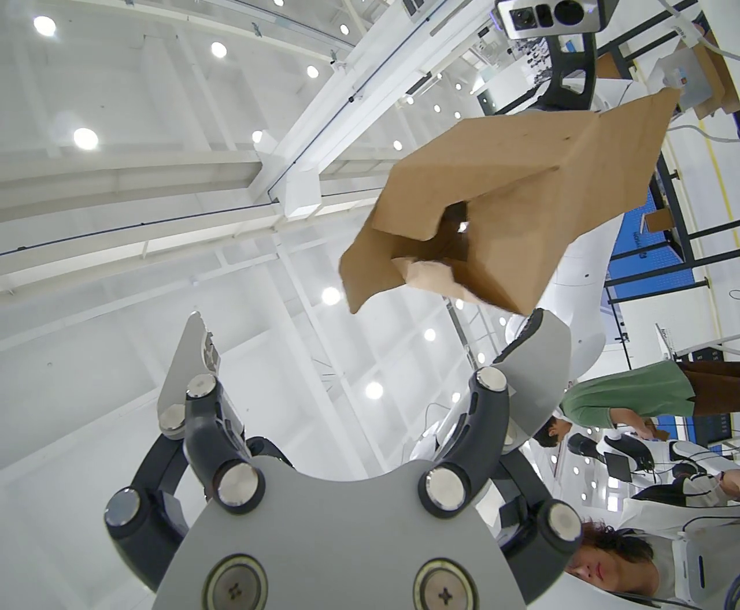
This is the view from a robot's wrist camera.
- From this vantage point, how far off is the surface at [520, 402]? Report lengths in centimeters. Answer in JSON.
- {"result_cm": 8.5}
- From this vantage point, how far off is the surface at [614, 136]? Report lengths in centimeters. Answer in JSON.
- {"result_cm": 13.0}
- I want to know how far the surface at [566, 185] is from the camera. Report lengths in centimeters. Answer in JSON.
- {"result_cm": 10.5}
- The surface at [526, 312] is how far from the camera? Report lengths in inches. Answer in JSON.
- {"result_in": 5.7}
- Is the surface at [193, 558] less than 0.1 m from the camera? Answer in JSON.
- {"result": true}
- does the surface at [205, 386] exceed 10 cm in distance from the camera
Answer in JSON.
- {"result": false}
